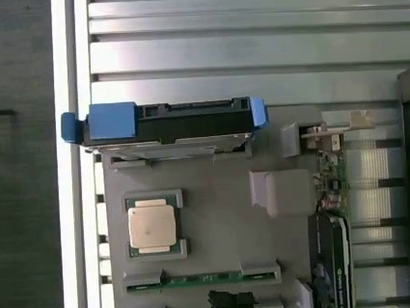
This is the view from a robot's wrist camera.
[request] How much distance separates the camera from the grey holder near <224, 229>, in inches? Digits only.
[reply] 14.4
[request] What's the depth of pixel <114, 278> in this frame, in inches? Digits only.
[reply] 14.4
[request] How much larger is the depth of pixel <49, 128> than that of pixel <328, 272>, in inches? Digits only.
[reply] 36.3
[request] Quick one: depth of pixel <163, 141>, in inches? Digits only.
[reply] 8.8
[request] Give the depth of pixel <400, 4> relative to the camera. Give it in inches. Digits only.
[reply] 15.2
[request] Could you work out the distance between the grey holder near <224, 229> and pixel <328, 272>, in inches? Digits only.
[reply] 4.2
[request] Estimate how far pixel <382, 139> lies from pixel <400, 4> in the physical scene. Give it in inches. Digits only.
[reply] 5.5
